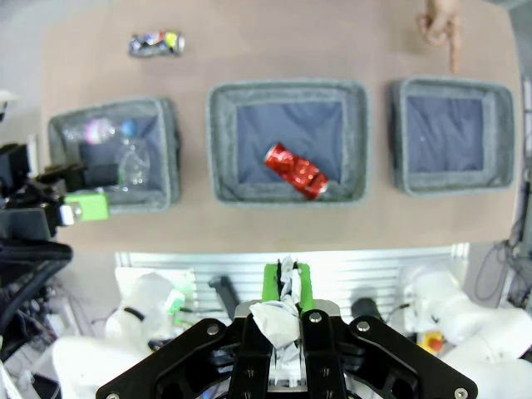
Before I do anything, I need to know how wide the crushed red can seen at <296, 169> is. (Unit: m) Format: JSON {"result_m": 0.056}
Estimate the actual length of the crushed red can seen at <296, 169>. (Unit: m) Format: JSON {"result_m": 0.126}
